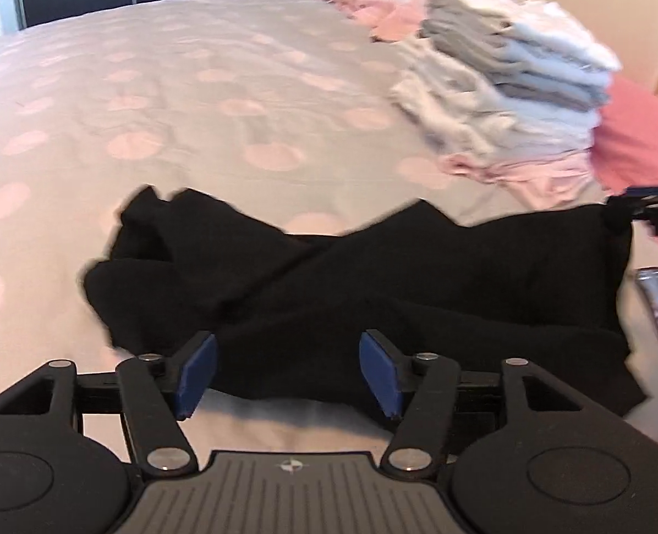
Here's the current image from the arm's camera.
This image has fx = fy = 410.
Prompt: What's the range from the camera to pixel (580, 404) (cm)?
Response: approximately 7.3 cm

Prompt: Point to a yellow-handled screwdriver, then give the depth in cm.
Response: I can't answer that: there isn't a yellow-handled screwdriver in the photo.

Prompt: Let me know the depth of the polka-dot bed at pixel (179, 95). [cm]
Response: approximately 57.3 cm

